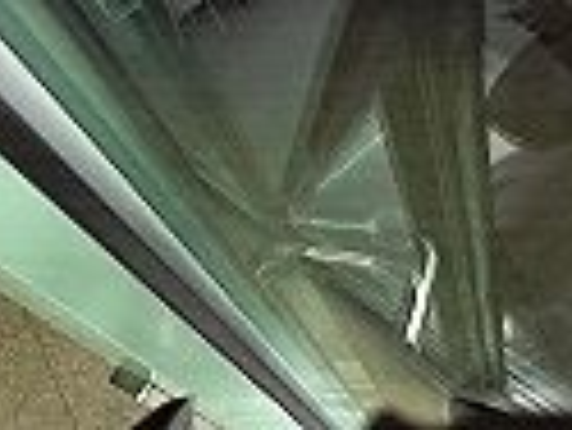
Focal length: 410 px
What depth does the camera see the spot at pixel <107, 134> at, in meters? 0.174 m or so.
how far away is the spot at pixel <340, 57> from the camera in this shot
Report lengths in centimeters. The spot at pixel <340, 57> sits about 13.3 cm away.
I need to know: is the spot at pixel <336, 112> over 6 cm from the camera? Yes
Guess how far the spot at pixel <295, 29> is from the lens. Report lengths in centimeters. 12.6 cm from the camera.
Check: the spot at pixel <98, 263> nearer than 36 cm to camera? Yes
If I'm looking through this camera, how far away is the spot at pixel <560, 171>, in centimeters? Roughly 15.0 cm.
